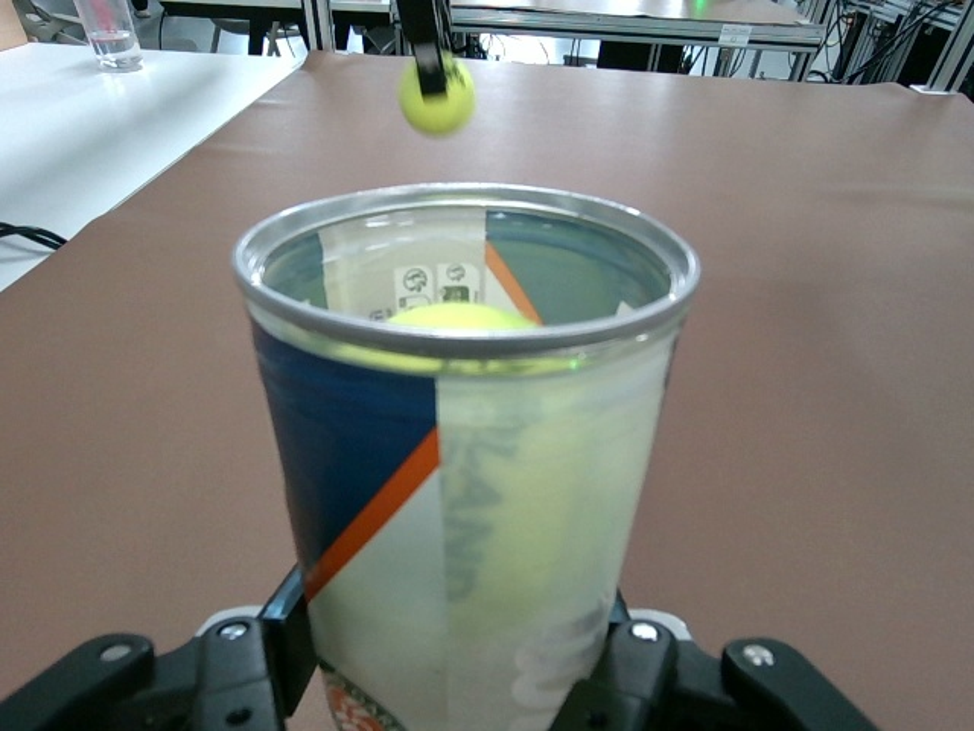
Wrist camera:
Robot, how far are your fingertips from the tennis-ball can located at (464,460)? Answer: Distance from the fingertips to the tennis-ball can located at (464,460): 94 millimetres.
